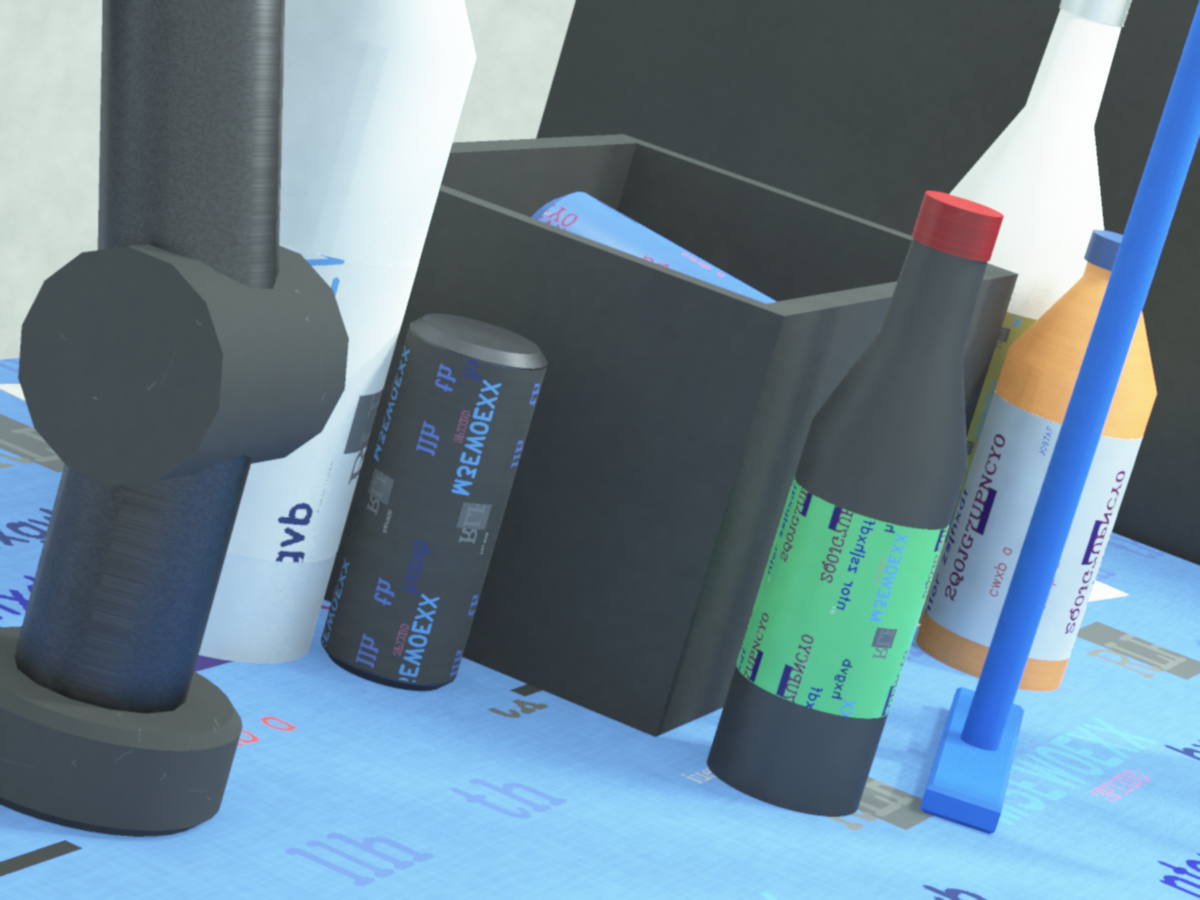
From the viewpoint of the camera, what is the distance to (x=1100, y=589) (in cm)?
187.9

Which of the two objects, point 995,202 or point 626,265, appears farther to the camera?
point 995,202

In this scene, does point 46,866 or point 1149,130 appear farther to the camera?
point 1149,130

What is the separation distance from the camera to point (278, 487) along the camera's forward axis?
1.343m

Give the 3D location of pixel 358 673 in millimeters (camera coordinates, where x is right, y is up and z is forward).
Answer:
(-90, -83, 1381)

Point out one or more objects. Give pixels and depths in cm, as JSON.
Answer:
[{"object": "can", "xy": [433, 502], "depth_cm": 136.2}]

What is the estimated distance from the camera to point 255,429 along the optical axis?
1143 mm

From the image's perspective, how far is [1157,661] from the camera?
1.768 metres

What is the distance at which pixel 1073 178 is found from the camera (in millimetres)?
1672

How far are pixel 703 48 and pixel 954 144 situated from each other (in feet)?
0.524

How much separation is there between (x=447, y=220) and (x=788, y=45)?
69.2 centimetres

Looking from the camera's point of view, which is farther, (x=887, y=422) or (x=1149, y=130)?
(x=1149, y=130)

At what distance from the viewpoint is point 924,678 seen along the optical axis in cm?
161.5

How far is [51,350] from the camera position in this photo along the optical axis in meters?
1.134

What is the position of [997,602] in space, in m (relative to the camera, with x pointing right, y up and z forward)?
(0.175, -0.067, 1.634)

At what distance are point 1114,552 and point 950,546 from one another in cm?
34.3

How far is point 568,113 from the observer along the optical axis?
2.147 meters

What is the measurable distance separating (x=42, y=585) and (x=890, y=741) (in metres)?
0.456
